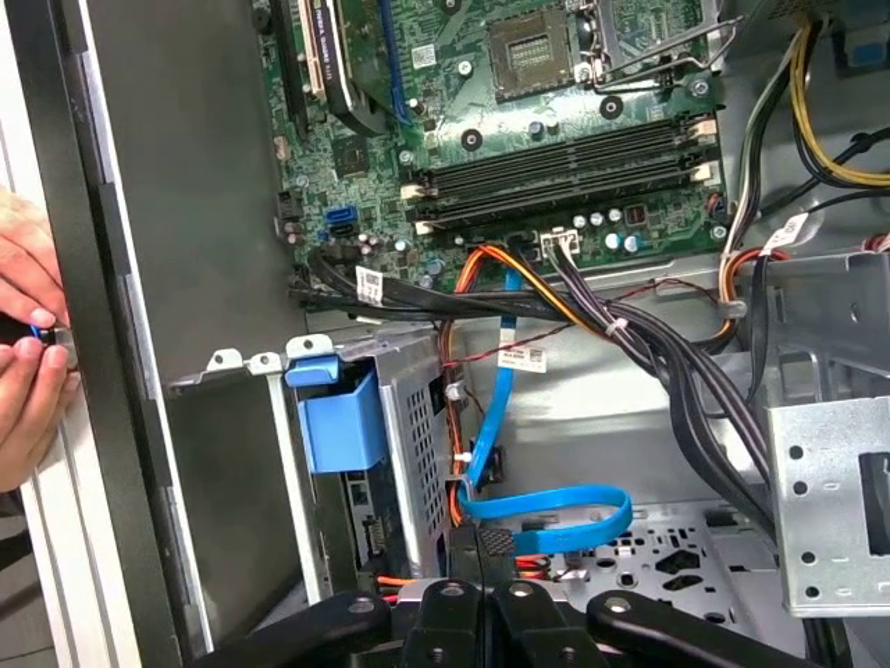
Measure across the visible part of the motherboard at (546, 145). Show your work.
True span ≈ 24.4 cm
Endpoints: (274, 145), (718, 145)
Span in the image = 718 - 274 = 444 px
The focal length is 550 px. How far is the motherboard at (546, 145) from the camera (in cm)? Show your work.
Depth = focal length × true span / span in the image = 550 × 24.4 / 444 = 30.2 cm
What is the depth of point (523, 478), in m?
0.337
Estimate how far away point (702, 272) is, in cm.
29.0
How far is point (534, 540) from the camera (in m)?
0.166
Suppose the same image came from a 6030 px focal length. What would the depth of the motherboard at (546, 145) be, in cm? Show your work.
Depth = focal length × true span / span in the image = 6030 × 24.4 / 444 = 331.4 cm
